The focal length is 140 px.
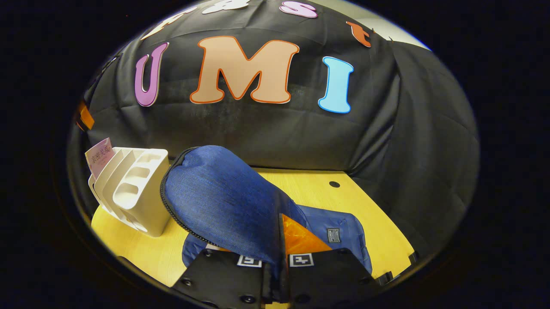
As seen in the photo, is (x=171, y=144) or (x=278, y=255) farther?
(x=171, y=144)

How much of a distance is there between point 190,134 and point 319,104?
50.3 centimetres

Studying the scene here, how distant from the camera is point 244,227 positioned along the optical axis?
0.261ft

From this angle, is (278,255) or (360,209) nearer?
(278,255)

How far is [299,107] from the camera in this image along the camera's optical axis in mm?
467

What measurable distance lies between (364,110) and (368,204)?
0.47 meters

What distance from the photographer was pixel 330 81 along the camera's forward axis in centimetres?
42.8

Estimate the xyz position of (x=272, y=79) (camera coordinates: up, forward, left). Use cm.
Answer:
(29.9, 39.0, 1.2)

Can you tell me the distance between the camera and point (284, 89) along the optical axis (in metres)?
0.42

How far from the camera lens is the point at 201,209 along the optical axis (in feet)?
0.23

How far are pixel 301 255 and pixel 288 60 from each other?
53.9cm

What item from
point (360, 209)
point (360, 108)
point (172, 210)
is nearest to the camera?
point (172, 210)

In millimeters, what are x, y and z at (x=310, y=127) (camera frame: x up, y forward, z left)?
(136, 514, -135)

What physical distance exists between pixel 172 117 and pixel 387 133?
105.3 centimetres

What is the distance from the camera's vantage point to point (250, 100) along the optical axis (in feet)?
1.38

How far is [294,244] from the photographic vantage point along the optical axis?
0.08 m

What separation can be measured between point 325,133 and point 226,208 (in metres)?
0.54

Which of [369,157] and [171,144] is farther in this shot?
[369,157]

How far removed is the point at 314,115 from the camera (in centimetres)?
49.2

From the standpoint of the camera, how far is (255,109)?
44.2 cm

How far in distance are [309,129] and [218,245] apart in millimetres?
520

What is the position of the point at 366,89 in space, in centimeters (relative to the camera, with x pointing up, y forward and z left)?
(36.2, 45.7, -41.6)

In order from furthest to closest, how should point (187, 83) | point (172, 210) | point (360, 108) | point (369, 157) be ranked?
point (369, 157)
point (360, 108)
point (187, 83)
point (172, 210)
